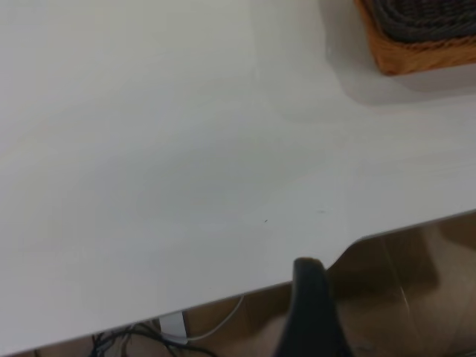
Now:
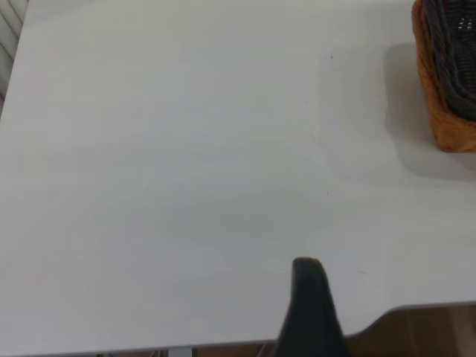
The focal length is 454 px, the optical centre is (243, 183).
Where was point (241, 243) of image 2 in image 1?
[201, 203]
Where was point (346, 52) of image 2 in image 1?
out of view
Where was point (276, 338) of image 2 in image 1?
[249, 287]
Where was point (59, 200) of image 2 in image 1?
[4, 191]
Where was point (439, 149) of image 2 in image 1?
[382, 74]
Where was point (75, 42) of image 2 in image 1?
out of view
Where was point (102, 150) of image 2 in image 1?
[38, 131]
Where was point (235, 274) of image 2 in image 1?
[200, 235]
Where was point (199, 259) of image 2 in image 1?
[162, 227]
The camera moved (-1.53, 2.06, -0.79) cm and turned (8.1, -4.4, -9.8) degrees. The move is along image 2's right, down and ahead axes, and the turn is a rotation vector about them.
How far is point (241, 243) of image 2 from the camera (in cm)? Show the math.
Match in image 1: (201, 203)
Lens distortion: small
Corrected for the turn = (201, 203) rotated by (-8.1, 4.4, 9.8) degrees = (227, 263)
Disparity in y = 263 - 243 = 20 px
Pixels from centre = 263 - 183 = 80 px
Depth = (focal length * move down - pixels from centre * move ahead) / disparity = (454 * 2.06 - 80 * (-0.79)) / 20 = (935.24 - (-63.2)) / 20 = 998.44 / 20 = 49.9 cm
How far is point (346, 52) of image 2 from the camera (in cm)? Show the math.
Match in image 1: out of view, so can't triangulate
Depth by eye ≈ 61.7 cm
